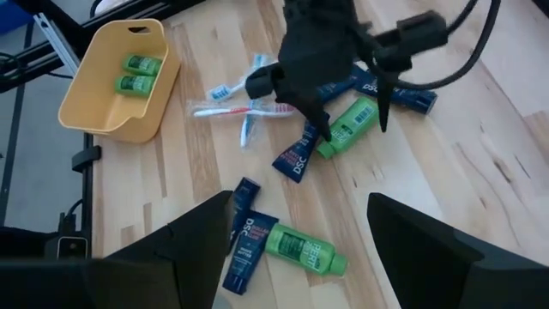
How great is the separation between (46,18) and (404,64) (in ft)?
2.031

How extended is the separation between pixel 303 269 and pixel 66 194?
1.736 m

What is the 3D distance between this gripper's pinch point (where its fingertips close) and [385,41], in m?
0.192

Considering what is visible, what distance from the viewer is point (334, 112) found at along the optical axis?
401 millimetres

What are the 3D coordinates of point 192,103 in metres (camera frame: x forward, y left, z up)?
(0.477, 0.142, 0.090)

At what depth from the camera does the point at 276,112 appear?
416mm

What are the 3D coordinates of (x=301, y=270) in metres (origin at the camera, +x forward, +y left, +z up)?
(0.342, -0.032, -0.141)

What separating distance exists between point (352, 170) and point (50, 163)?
1993 millimetres

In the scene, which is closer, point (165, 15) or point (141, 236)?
point (141, 236)

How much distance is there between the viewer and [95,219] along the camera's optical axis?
449mm

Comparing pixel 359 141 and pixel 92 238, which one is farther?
pixel 92 238

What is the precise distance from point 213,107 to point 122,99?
19.2cm

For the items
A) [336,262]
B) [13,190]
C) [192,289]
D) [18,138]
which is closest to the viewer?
[192,289]

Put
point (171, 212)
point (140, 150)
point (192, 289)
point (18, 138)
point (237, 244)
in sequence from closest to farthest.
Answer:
point (192, 289), point (237, 244), point (171, 212), point (140, 150), point (18, 138)

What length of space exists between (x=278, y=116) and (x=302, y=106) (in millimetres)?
132

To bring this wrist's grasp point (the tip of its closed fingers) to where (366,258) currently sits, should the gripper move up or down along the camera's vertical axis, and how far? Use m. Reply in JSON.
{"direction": "down", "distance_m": 0.103}

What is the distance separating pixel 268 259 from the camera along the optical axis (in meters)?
0.357

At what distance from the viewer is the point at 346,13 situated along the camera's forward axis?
20.8cm

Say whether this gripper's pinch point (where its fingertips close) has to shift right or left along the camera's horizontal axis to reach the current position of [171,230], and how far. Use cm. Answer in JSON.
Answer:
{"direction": "left", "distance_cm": 3.7}

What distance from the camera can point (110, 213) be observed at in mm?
446

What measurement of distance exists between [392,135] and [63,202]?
1.827m

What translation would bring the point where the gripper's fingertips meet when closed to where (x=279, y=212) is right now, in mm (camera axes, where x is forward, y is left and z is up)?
(265, 5, -57)

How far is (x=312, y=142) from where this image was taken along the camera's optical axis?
37.7 centimetres

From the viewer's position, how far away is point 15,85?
0.621m

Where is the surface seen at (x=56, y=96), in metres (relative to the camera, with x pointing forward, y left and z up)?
(1.903, 1.511, 0.409)

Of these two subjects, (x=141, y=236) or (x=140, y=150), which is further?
(x=140, y=150)

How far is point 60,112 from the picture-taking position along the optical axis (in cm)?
43.1
